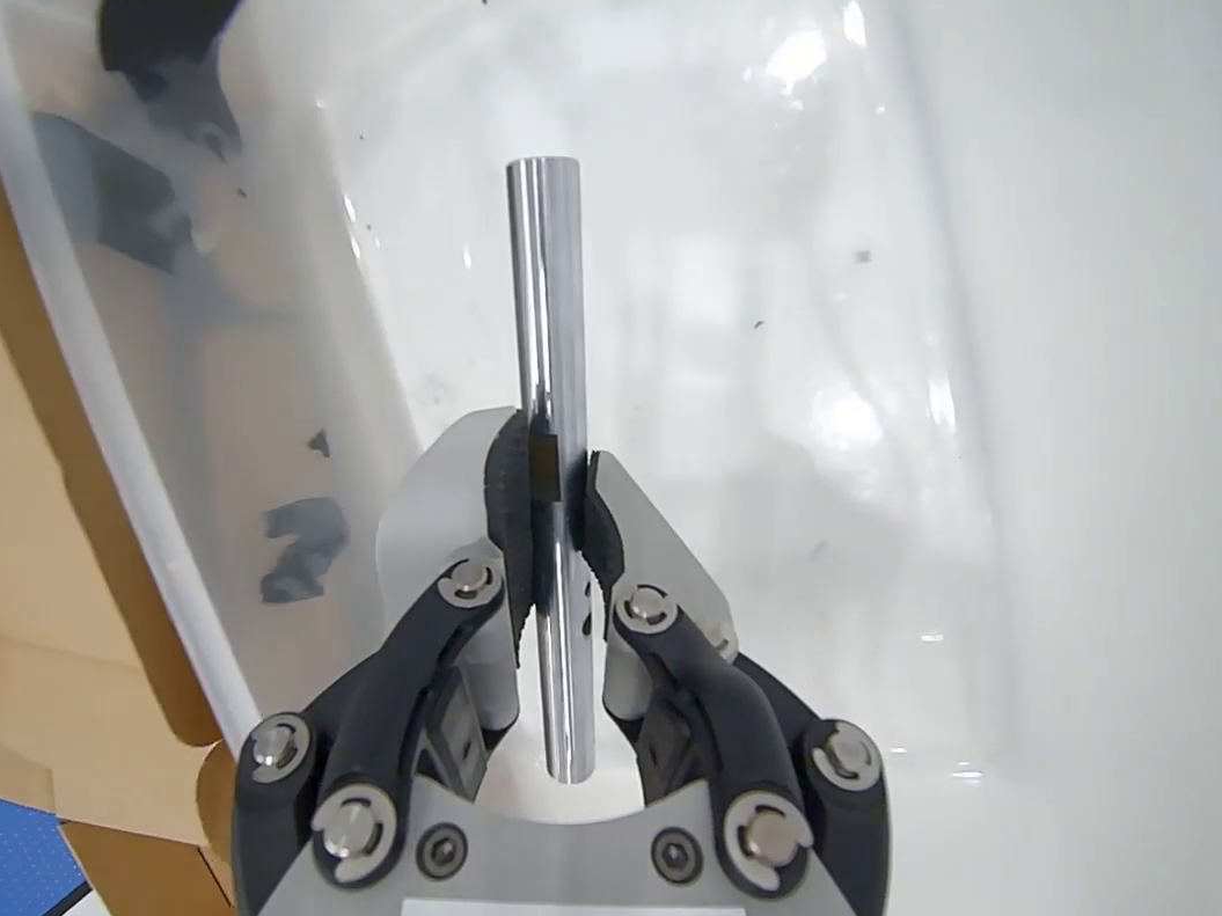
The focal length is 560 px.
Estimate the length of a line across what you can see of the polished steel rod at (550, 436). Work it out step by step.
Actual size ≈ 14.6 cm
Endpoints: (542, 157), (562, 781)
Size in pixels = √((562 - 542)² + (781 - 157)²) = 624 px
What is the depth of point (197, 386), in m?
0.146
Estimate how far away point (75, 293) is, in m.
0.125
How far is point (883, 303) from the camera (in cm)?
14.2
